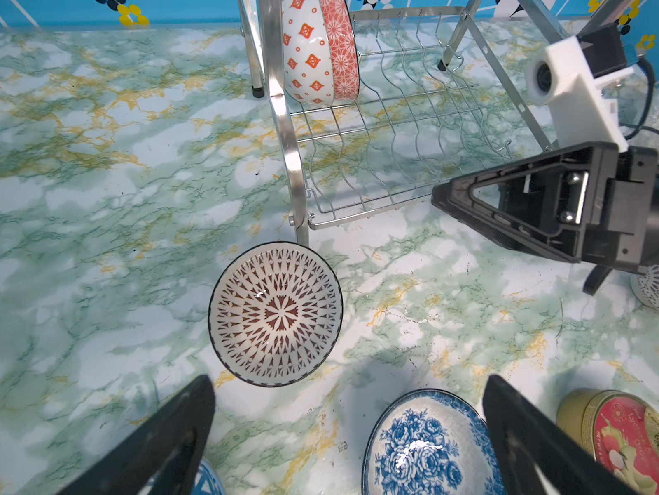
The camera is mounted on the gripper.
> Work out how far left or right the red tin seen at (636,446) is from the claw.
right by 0.280 m
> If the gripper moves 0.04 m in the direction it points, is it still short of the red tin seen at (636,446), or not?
yes
